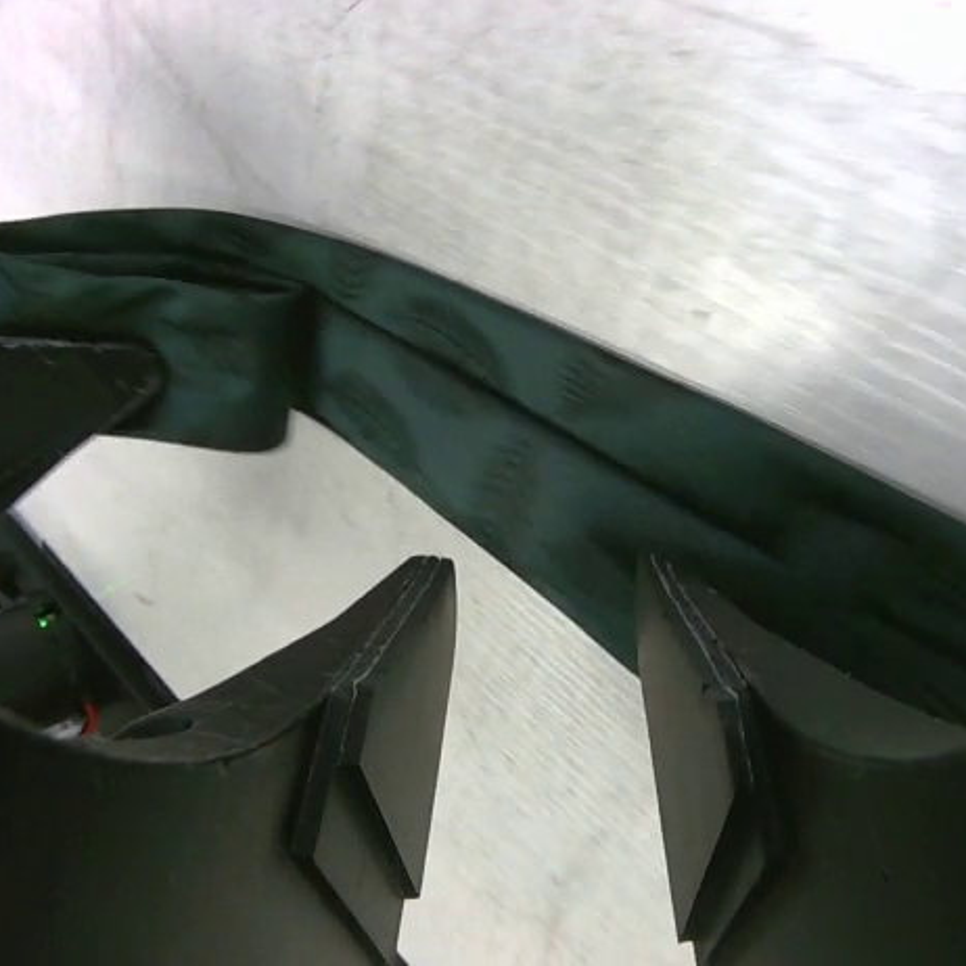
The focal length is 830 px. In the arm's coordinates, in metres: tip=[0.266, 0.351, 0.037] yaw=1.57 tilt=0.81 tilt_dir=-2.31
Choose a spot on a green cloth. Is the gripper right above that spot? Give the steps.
Green cloth: at (580, 463)
Where the gripper would land: (612, 516)
Offset right in the picture ≈ -0.009 m
Offset up in the picture ≈ 0.010 m
Picture right, in the arm's axes = (cos(yaw), sin(yaw)) = (cos(1.57), sin(1.57)) = (0.001, 1.000)
Picture up, in the arm's axes = (-sin(yaw), cos(yaw)) = (-1.000, 0.001)
Move = offset right × picture right + offset up × picture up = -0.009 × (0.001, 1.000) + 0.010 × (-1.000, 0.001) = (-0.010, -0.009) m
Target = tip + move = (0.266, 0.351) + (-0.010, -0.009) = (0.256, 0.342) m
Distance to move = √((-0.010)² + (-0.009)²) = 0.013 m
Lined up (within 0.02 m)? 0.013 < 0.02, so yes
